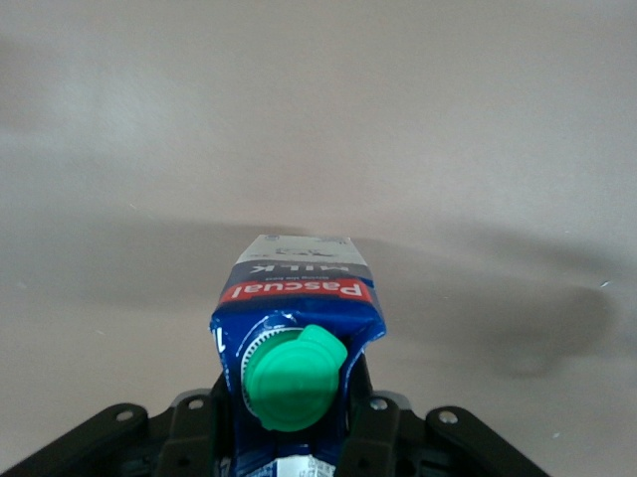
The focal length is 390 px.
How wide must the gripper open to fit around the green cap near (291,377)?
2.9 cm or so.
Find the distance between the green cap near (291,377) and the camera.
Maybe 11.9 cm.
